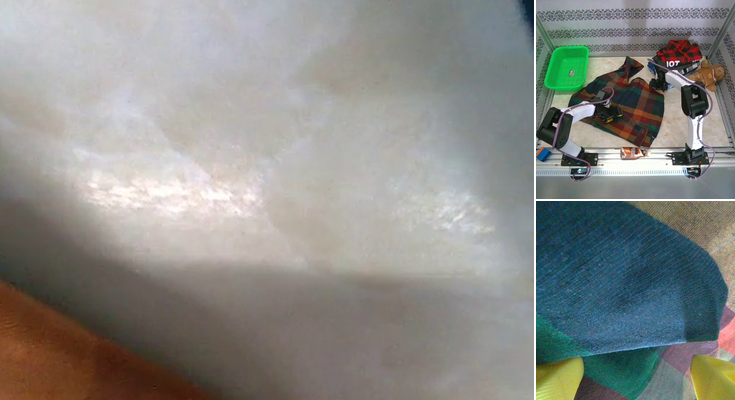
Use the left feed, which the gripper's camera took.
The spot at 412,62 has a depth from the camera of 103 mm.
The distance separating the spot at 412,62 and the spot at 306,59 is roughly 18 mm.
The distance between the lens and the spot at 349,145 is 106 mm.
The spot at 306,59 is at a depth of 105 mm.
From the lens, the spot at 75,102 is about 109 mm away.
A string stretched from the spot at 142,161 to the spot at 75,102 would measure 17 mm.
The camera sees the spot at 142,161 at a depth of 109 mm.
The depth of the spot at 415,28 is 102 mm.
